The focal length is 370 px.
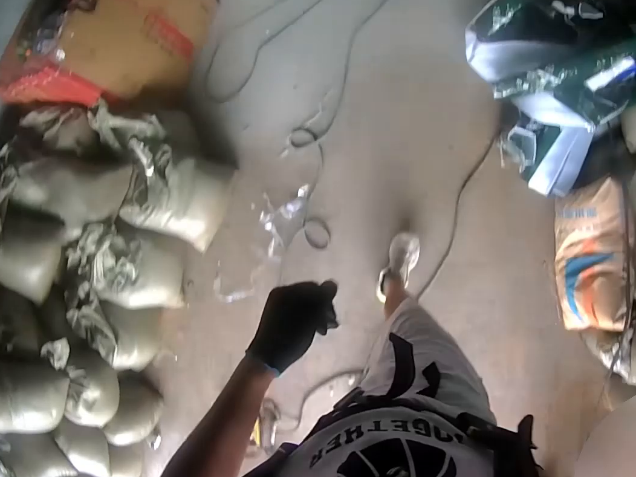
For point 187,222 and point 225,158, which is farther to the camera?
point 225,158

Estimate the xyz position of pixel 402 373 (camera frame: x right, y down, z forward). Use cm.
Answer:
(11.2, 18.5, 47.5)

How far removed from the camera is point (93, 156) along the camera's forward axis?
1.241m

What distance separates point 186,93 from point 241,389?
5.004 feet

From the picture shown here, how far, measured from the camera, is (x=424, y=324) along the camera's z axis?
2.522 ft

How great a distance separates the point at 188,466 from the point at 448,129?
1.444m

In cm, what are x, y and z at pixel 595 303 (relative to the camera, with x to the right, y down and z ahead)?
(96.0, 22.3, 101.6)

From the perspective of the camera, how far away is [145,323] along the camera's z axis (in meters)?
1.431

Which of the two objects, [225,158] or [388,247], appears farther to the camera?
[225,158]

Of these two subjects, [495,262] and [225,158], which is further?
[225,158]

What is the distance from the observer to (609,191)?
101.6 cm

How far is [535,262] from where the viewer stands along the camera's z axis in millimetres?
1296

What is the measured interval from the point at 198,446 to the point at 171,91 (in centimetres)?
148.0

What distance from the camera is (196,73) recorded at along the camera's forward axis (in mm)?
1573

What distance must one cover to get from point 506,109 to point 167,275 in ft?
5.095

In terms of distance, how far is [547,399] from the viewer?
120.0cm

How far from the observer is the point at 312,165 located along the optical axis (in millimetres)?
1494

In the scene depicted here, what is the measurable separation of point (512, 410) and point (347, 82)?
5.061ft

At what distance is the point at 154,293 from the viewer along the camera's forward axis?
1.425m

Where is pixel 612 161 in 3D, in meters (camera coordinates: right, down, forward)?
(1.075, -0.310, 1.036)

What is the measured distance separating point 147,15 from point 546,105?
5.514 feet
